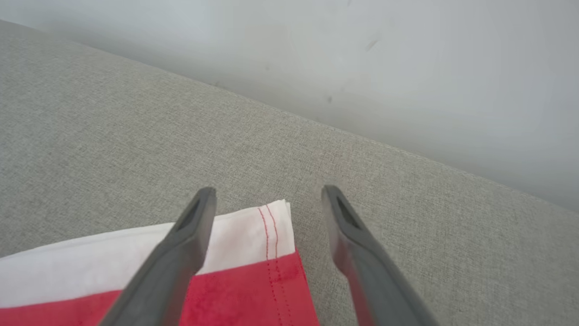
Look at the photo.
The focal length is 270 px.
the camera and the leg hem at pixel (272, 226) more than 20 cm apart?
no
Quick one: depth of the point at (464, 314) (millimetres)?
124
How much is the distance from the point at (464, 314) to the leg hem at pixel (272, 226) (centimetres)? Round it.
10
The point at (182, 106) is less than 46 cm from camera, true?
yes
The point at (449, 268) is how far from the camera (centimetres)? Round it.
14
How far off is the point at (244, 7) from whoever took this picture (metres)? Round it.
0.29
